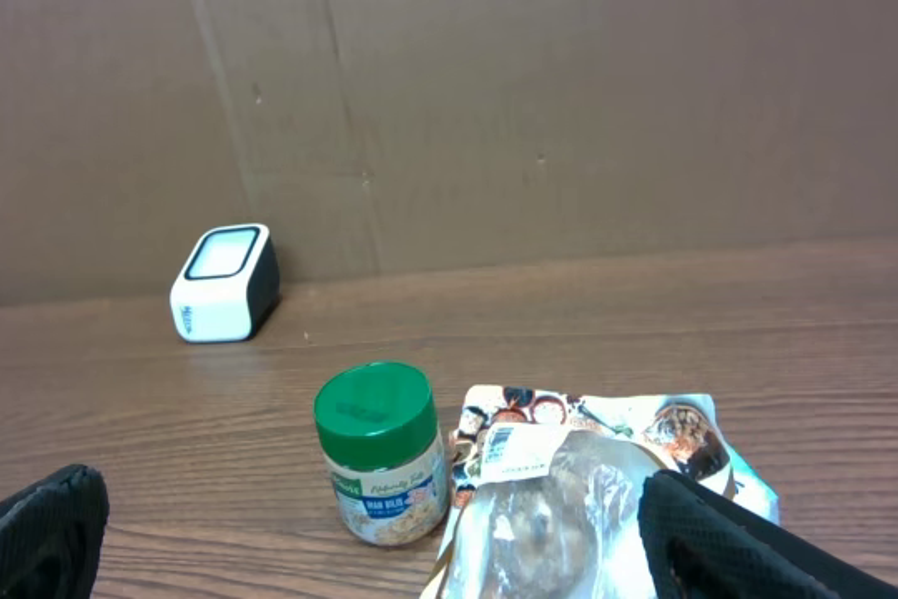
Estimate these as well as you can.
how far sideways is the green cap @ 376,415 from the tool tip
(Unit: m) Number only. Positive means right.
-0.005

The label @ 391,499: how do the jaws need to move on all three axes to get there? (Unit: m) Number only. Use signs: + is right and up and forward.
(0.003, -0.144, 0.142)

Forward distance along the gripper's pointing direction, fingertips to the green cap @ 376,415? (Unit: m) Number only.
0.156

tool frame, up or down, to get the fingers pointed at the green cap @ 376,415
down

